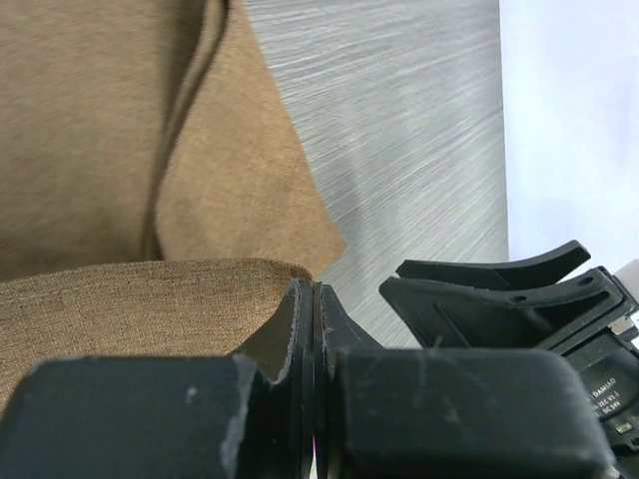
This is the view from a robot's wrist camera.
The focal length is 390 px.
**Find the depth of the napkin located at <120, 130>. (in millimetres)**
187 millimetres or so.

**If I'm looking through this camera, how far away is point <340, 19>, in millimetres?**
Depth: 283 millimetres.

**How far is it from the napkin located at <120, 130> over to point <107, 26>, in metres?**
The distance is about 0.046 metres.

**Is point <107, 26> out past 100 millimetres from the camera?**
yep

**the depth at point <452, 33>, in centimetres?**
Roughly 39.6 centimetres from the viewpoint.

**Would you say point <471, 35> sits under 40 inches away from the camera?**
yep

